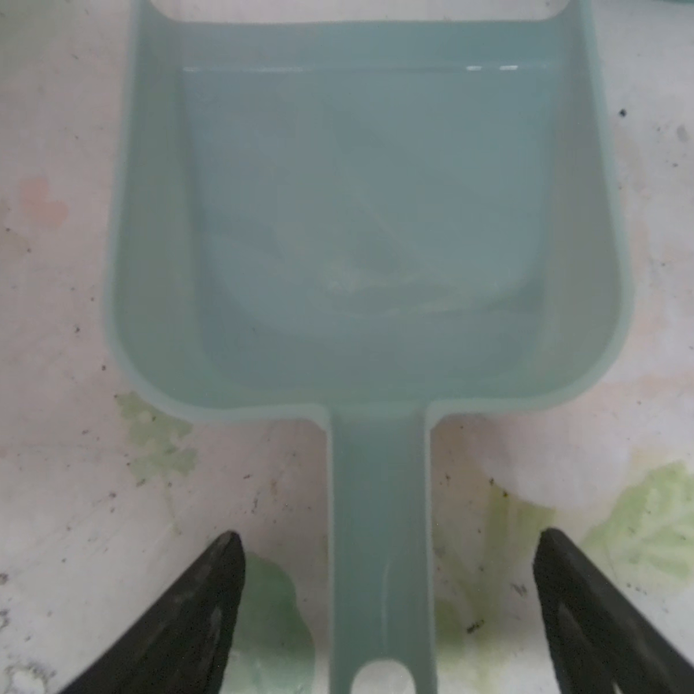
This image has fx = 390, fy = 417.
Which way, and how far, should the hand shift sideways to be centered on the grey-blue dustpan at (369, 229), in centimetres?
left 0.5cm
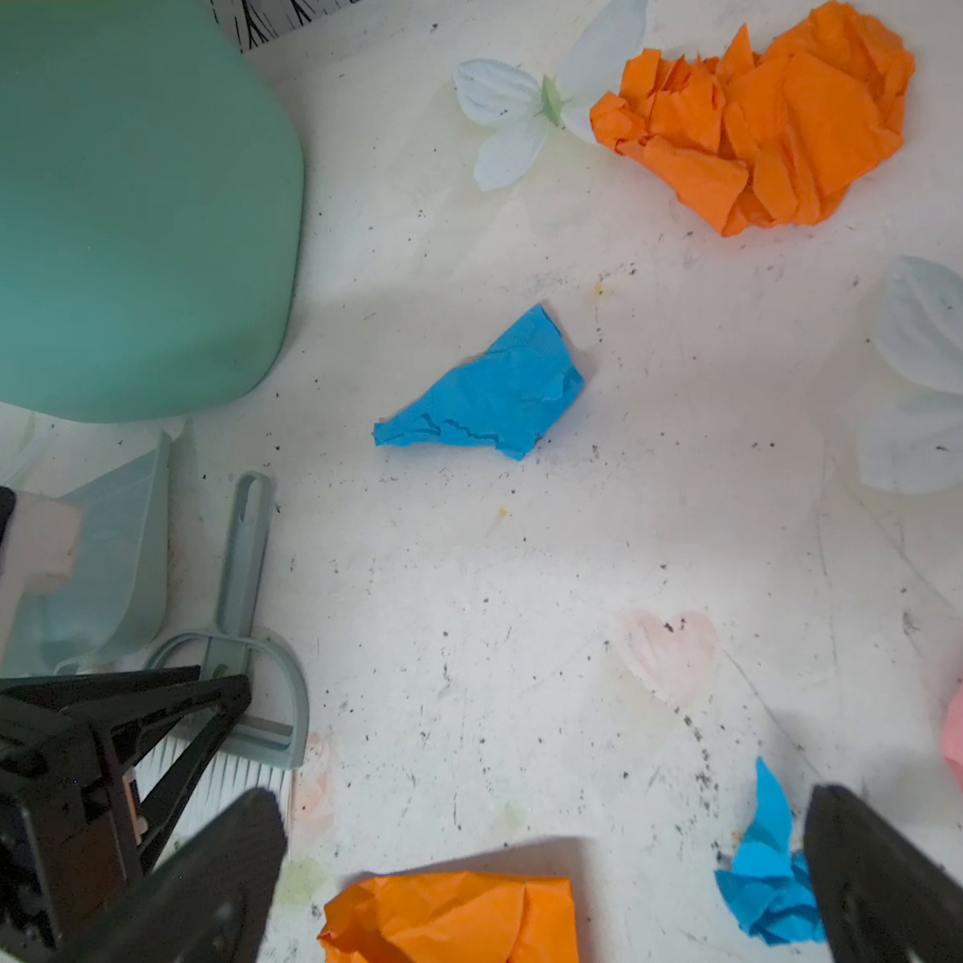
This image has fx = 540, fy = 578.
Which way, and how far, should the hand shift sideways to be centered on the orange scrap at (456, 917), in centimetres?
left 3.1cm
